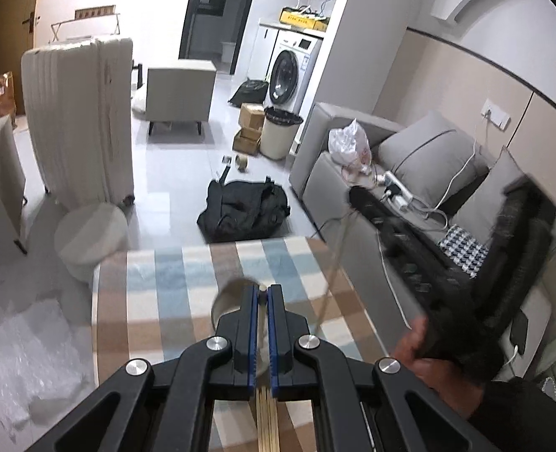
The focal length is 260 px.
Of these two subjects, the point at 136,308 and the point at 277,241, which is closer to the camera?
the point at 136,308

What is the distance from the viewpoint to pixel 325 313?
537 mm

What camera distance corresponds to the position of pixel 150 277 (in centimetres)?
47.3

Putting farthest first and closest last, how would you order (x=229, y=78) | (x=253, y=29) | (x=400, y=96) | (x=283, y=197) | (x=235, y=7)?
1. (x=235, y=7)
2. (x=229, y=78)
3. (x=253, y=29)
4. (x=400, y=96)
5. (x=283, y=197)

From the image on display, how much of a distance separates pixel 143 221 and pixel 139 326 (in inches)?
28.03

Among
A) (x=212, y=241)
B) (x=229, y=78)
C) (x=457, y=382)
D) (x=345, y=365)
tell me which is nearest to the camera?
(x=345, y=365)

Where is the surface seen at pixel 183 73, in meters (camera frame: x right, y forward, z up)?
(-0.546, 1.266, 0.908)

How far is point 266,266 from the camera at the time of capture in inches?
23.04

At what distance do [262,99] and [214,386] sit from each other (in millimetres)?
2334

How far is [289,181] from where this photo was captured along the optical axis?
1496 mm

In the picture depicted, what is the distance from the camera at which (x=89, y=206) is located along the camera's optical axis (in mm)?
732

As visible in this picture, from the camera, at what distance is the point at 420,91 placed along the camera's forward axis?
1286 millimetres

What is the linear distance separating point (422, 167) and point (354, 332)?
2.661ft

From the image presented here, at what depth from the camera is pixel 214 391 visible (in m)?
0.064

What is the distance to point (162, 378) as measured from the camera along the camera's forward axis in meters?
0.062

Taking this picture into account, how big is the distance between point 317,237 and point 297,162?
410 mm

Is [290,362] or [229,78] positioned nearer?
[290,362]

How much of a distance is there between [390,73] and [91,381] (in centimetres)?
227.4

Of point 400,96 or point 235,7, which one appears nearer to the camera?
point 400,96

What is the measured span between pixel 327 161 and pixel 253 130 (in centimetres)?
76.2

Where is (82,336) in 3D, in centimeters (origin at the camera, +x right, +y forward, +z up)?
(-60.5, 57.9, -34.6)

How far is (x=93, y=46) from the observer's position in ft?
1.480

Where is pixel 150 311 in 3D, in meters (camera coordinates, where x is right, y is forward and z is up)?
(-0.238, 0.424, -0.162)
